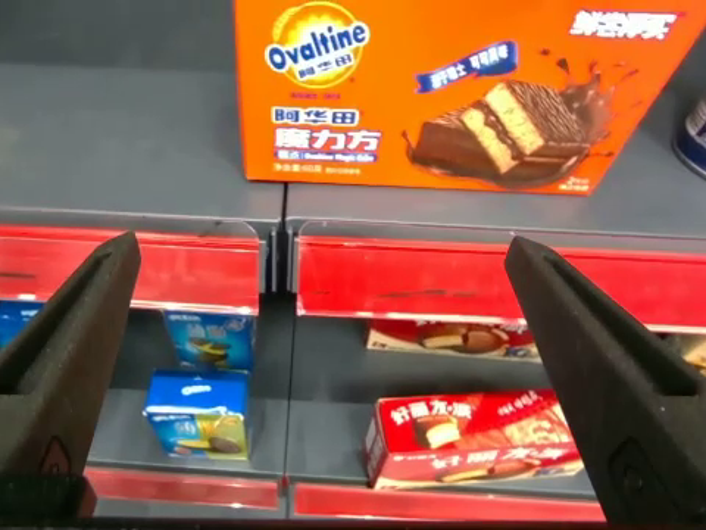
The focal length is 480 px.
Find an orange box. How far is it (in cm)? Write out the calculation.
Position in the image: (469, 89)
Edge pixels: (239, 97), (655, 97)
Size in pixels = 655 - 239 = 416 px
Physical size ≈ 17.4 cm
Distance from the camera = focal length * physical size / size in pixels = 480 * 17.4 / 416 = 20.1 cm
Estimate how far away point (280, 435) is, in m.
0.569
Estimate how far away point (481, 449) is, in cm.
45.7
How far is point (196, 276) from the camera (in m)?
0.235
